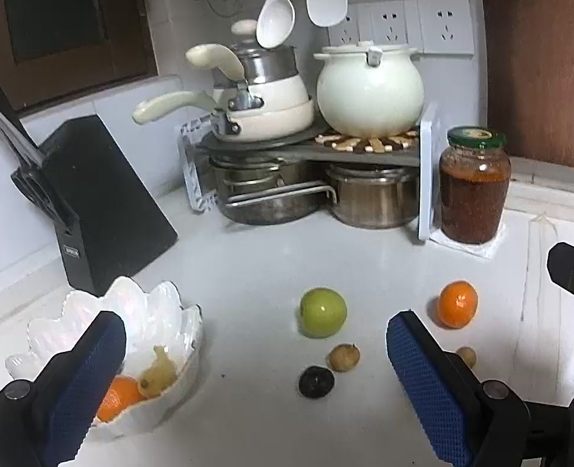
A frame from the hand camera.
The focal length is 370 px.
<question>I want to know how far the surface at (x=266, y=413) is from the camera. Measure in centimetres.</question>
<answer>28.5</answer>
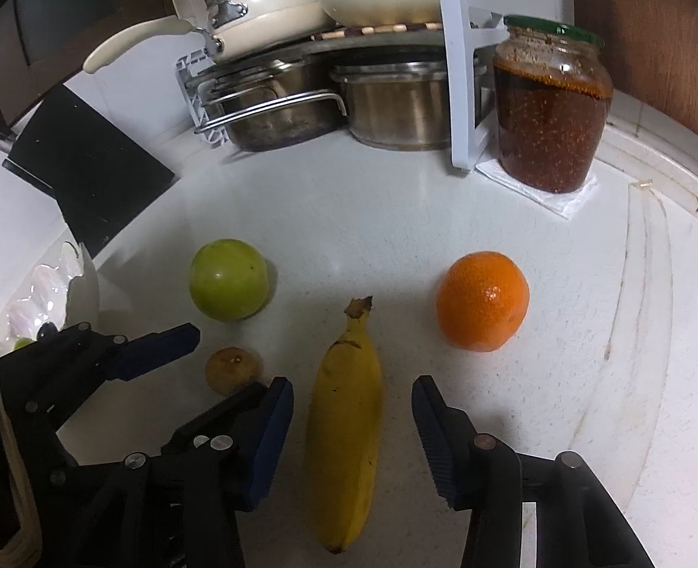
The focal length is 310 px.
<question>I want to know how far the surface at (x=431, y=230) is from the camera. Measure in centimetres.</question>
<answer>20.4</answer>
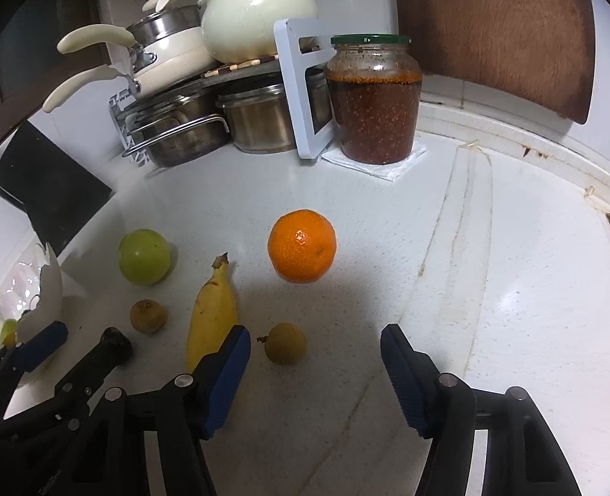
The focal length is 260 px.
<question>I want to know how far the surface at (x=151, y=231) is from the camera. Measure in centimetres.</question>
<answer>19.1</answer>
